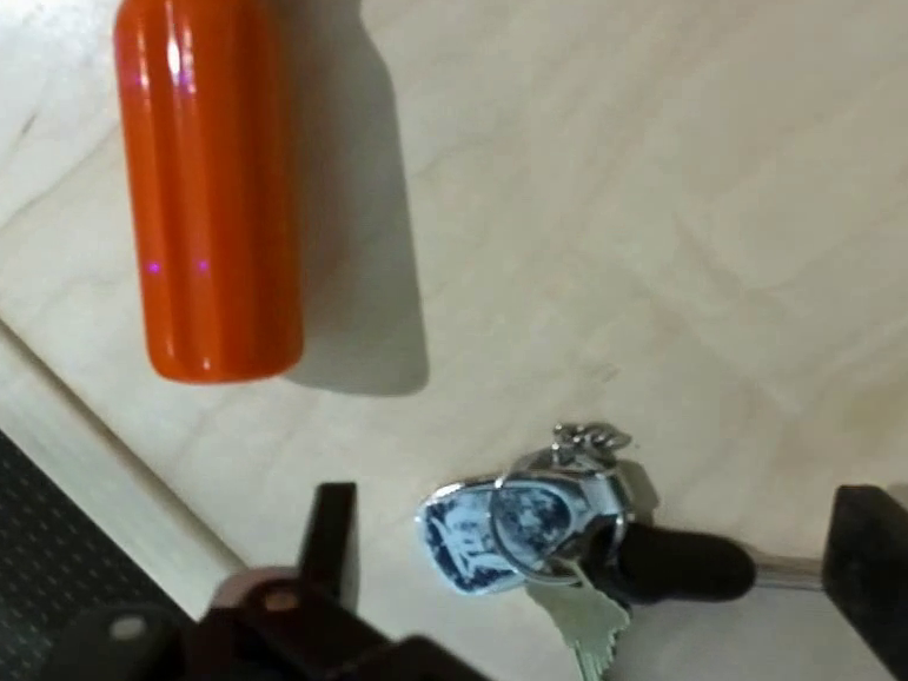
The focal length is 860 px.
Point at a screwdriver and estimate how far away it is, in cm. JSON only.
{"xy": [213, 198], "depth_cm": 14.0}
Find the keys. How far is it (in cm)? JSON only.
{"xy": [549, 529], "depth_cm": 17.8}
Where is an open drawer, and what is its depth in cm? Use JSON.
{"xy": [802, 282], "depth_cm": 16.3}
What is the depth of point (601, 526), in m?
0.176
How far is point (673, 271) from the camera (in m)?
0.165
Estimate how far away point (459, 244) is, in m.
0.168
